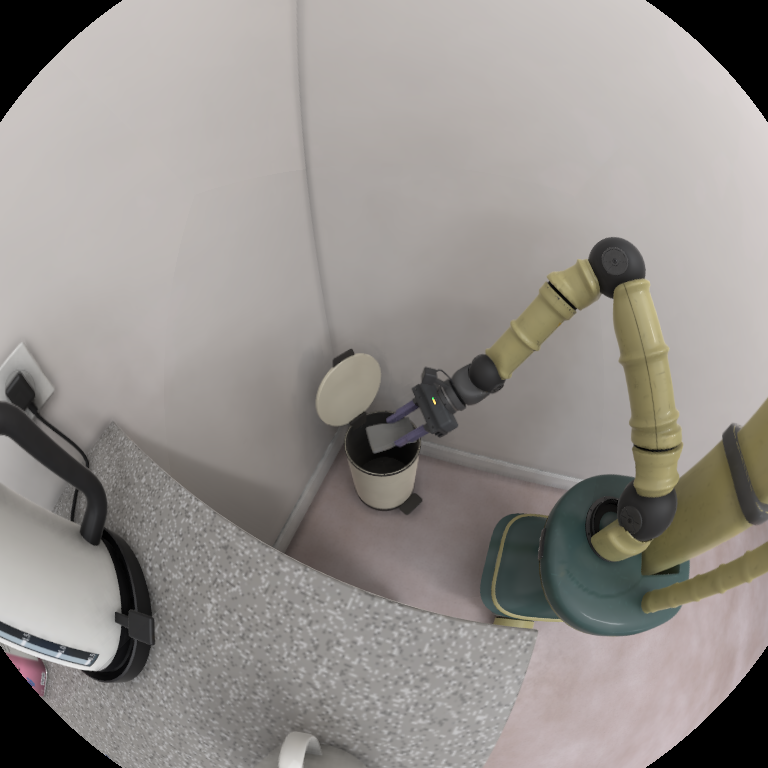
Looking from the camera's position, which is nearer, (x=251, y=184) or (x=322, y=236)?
(x=251, y=184)

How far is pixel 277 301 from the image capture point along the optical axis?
631mm

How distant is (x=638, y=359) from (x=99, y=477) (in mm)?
744

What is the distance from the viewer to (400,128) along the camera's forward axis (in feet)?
1.372

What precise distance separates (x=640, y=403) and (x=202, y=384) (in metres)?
0.747

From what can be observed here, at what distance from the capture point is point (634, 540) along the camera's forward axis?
0.267m

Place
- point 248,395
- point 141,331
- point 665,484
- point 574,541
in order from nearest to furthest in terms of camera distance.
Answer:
point 665,484
point 141,331
point 574,541
point 248,395

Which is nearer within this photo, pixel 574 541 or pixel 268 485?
pixel 574 541

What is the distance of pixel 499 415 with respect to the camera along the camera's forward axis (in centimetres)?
90.4

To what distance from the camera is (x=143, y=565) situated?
0.526ft

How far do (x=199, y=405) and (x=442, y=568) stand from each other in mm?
954

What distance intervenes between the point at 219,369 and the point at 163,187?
0.369 m

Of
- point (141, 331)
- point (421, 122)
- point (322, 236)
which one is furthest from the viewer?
point (322, 236)

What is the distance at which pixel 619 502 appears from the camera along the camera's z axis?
0.319 m

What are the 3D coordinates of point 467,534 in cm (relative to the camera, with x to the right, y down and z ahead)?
(32.7, 59.0, 95.7)

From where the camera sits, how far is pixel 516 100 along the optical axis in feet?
0.964

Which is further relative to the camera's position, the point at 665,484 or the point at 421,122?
the point at 421,122

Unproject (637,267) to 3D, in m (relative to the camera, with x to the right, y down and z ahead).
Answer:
(0.352, -0.162, 0.251)

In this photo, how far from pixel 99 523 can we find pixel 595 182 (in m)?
0.890

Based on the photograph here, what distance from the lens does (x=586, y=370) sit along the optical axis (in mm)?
652

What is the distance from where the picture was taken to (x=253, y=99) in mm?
302

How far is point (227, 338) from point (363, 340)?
0.465 m

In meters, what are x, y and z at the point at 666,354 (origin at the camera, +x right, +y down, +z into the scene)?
(0.396, -0.041, 0.248)
